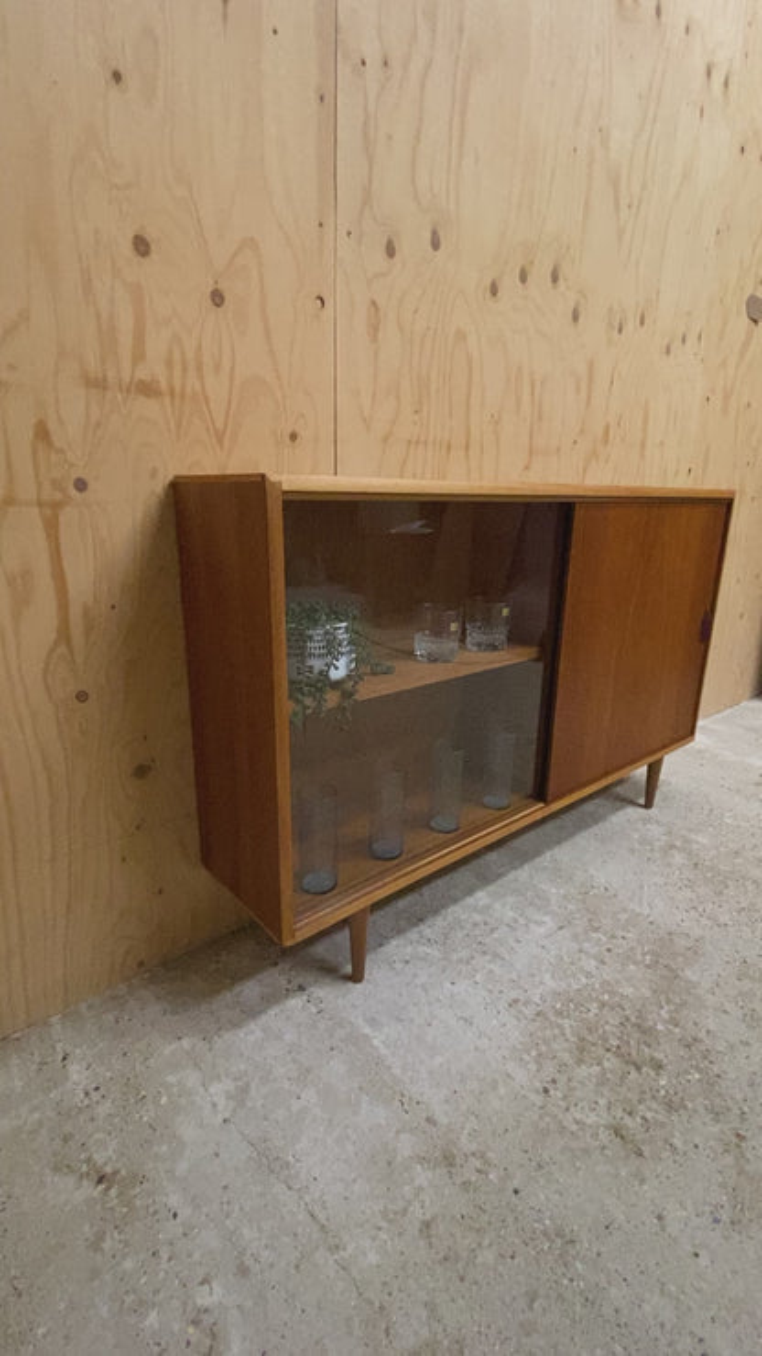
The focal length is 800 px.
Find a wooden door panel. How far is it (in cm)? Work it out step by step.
Pixel: (632, 633)
Endpoints: (592, 779), (665, 504)
Size in the image = √((665 - 592)² + (779 - 504)²) = 285 px
Physical size ≈ 54.3 cm
Depth = focal length · physical size / size in the image = 800 · 54.3 / 285 = 152.4 cm
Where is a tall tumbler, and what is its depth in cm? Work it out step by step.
Pixel: (317, 840)
Endpoints: (317, 893), (319, 787)
Size in the image = √((319 - 317)² + (893 - 787)²) = 106 px
Physical size ≈ 15.7 cm
Depth = focal length · physical size / size in the image = 800 · 15.7 / 106 = 118.5 cm
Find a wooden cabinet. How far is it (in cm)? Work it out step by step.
Pixel: (422, 673)
Endpoints: (196, 755), (718, 557)
Size in the image = √((718 - 196)² + (755 - 557)²) = 558 px
Physical size ≈ 90.3 cm
Depth = focal length · physical size / size in the image = 800 · 90.3 / 558 = 129.5 cm
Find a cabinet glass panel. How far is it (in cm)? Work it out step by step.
Pixel: (413, 678)
Endpoints: (365, 880), (453, 503)
Size in the image = √((453 - 365)² + (880 - 503)²) = 387 px
Physical size ≈ 63.1 cm
Depth = focal length · physical size / size in the image = 800 · 63.1 / 387 = 130.4 cm
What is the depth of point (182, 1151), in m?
0.976
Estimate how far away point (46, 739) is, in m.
1.091
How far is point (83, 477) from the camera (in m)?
1.051
